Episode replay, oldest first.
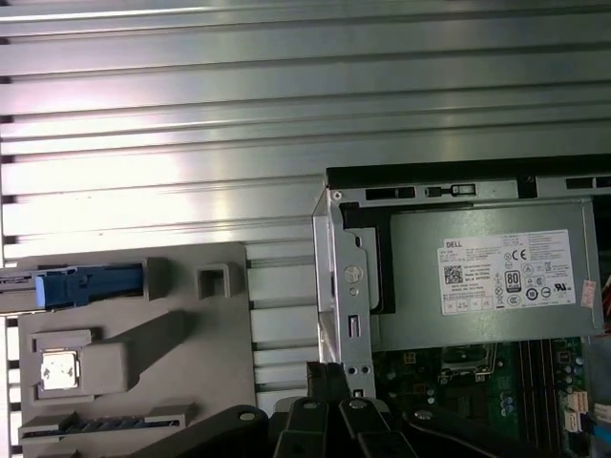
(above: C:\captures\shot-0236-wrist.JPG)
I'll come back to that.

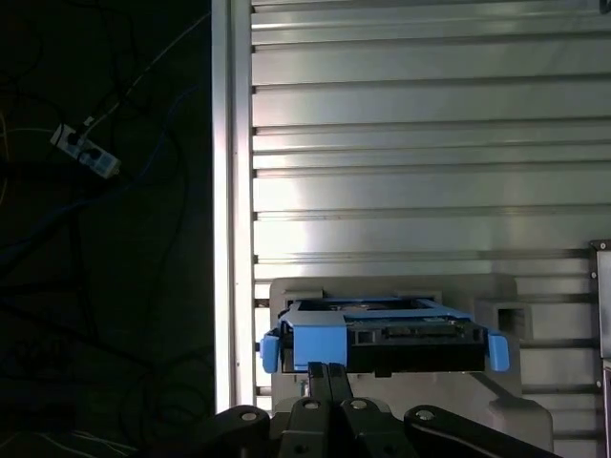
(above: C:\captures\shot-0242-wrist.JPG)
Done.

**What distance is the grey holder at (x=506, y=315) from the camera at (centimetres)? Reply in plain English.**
Roughly 31.2 centimeters from the viewpoint.

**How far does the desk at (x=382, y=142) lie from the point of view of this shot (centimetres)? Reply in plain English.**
It's about 34.7 centimeters away.

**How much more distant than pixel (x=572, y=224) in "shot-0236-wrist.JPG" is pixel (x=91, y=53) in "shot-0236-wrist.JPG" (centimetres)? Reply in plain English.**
Pixel (x=91, y=53) in "shot-0236-wrist.JPG" is farther by 16.0 centimeters.

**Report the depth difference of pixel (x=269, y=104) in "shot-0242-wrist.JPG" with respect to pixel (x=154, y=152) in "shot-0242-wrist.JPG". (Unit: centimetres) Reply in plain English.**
Depth difference is -86.4 centimeters.

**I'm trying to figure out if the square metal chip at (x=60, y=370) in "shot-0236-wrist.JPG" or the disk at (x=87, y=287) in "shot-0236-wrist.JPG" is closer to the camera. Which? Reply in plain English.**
Looks like the disk.

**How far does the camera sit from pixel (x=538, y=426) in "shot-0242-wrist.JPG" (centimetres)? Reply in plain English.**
Roughly 19.0 centimeters from the viewpoint.

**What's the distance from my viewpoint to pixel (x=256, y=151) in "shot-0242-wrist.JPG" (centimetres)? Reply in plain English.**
Looks like 35.3 centimeters.

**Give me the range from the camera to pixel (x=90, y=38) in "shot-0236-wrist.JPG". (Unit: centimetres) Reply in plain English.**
Somewhere near 37.6 centimeters.

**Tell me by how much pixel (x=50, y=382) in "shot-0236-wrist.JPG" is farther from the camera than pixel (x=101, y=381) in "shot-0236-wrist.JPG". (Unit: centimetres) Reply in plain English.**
My estimate is 12.2 centimeters.

